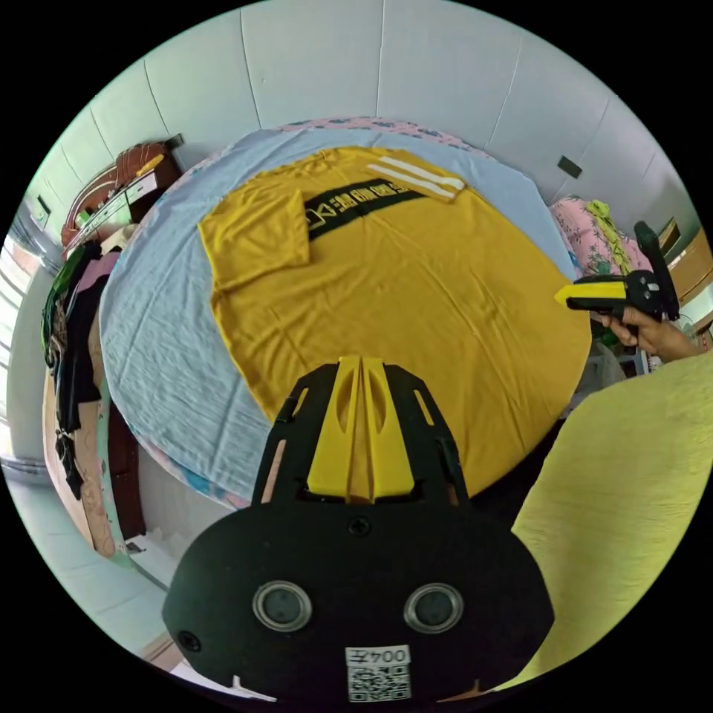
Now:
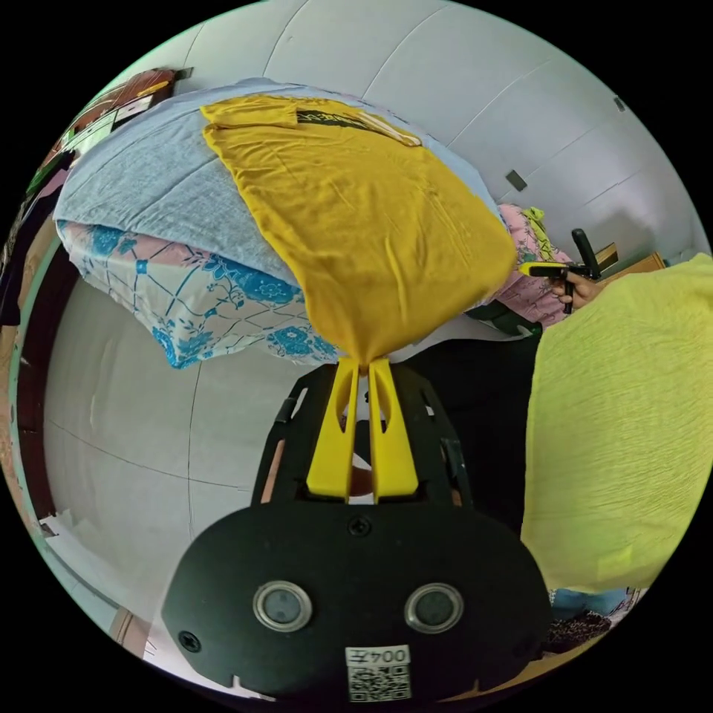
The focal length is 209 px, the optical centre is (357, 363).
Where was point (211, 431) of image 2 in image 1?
hidden
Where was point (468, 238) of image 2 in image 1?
[530, 379]
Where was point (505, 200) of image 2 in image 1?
[564, 193]
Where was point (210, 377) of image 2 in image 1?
hidden
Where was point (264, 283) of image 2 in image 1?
hidden
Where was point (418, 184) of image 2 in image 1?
[473, 312]
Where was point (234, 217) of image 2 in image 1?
hidden
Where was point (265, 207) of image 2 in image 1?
hidden
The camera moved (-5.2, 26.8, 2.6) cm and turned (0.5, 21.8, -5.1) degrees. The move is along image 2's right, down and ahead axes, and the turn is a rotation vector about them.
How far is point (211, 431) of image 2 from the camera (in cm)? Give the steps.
Same point in image 1: hidden, so can't triangulate
Depth ≈ 78.5 cm
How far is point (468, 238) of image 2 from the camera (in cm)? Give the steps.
Same point in image 1: (530, 379)
Lens distortion: too large to triangulate
Depth ≈ 30.6 cm
